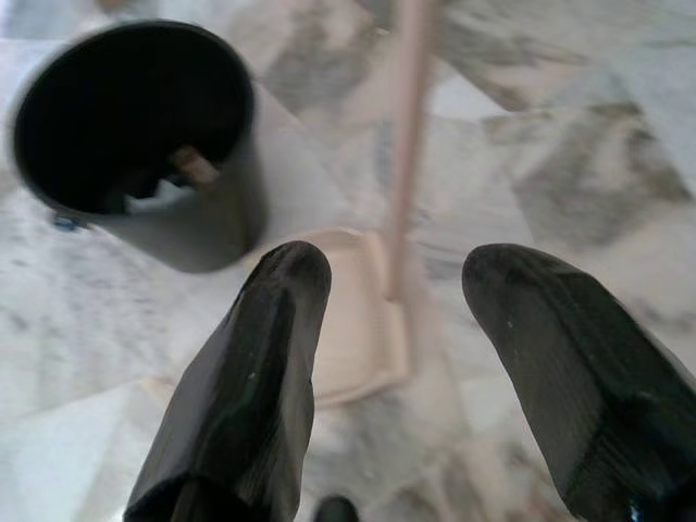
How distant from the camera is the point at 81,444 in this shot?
665 millimetres

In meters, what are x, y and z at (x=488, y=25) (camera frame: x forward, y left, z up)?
(0.941, -0.302, 0.501)

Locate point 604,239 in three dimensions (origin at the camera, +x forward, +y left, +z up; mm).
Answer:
(802, -469, 32)

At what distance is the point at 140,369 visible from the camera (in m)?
0.699

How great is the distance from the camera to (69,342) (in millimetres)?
715

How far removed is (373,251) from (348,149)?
216mm

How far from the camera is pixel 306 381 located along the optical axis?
70mm

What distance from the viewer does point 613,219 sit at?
0.812 m

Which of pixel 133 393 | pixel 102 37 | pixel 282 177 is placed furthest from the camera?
pixel 282 177

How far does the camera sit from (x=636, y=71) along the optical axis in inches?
35.23

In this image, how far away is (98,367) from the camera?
0.701 metres

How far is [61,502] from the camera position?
64.0 centimetres

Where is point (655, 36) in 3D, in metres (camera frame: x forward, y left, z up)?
(0.923, -0.647, 0.467)

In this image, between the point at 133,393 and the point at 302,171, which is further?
the point at 302,171

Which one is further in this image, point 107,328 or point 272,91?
point 272,91

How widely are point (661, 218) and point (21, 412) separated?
45.25 inches

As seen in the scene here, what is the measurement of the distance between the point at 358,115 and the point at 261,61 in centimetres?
24.8

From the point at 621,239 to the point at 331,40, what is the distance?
0.706 metres

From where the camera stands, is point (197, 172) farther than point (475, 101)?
No

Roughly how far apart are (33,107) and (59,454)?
501 millimetres

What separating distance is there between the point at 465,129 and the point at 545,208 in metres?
0.213

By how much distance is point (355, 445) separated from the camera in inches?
25.87

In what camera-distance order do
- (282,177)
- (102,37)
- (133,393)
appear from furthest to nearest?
(282,177), (133,393), (102,37)
